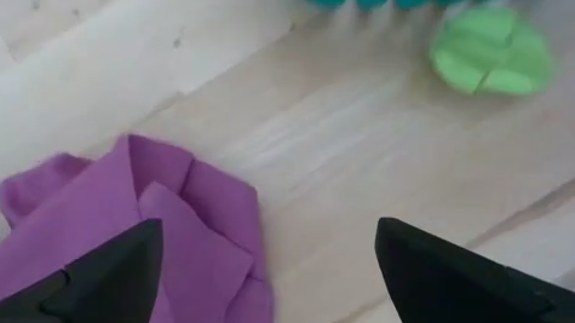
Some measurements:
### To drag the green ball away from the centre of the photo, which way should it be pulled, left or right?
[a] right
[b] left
[a] right

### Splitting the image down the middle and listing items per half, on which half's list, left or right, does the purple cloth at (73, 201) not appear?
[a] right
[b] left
[a] right

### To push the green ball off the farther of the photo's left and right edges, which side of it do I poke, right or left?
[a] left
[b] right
[b] right

